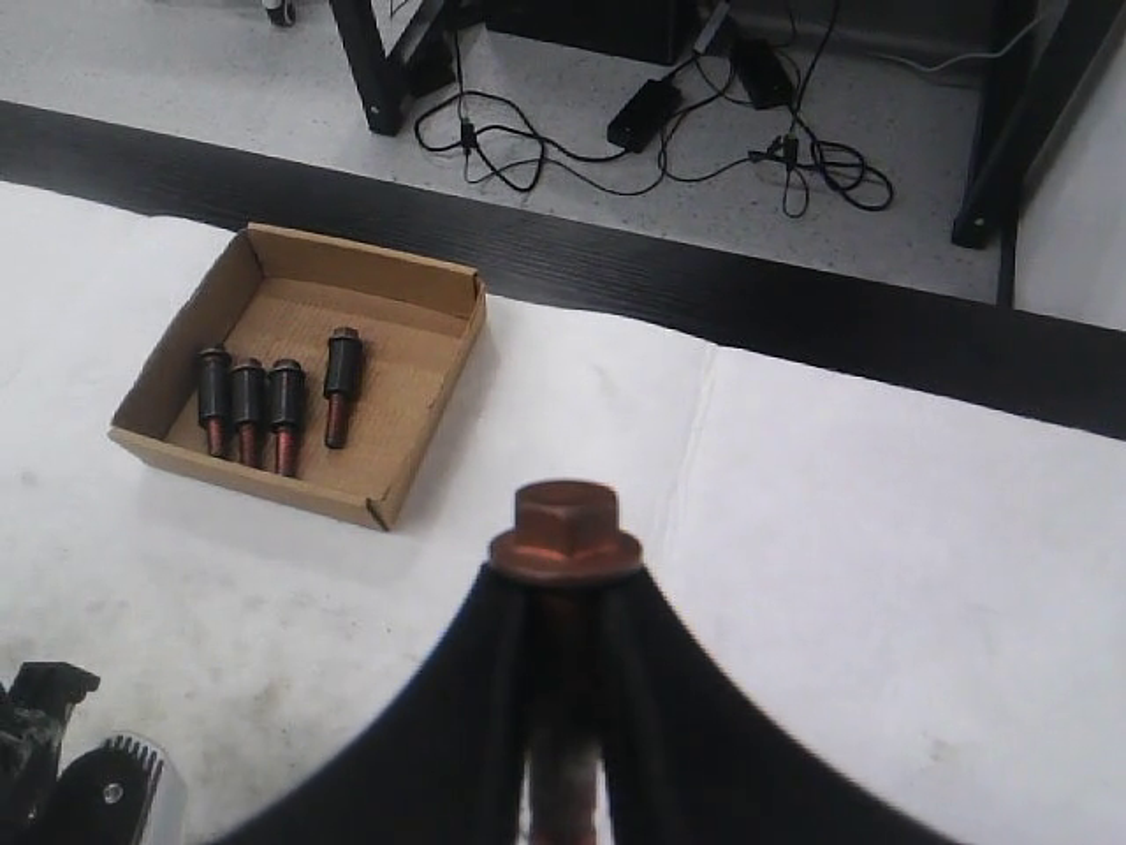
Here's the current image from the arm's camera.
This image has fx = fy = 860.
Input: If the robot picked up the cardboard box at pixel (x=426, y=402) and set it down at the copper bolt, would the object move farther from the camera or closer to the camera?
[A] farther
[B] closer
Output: B
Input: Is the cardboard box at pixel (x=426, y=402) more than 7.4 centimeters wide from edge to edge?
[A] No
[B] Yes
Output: B
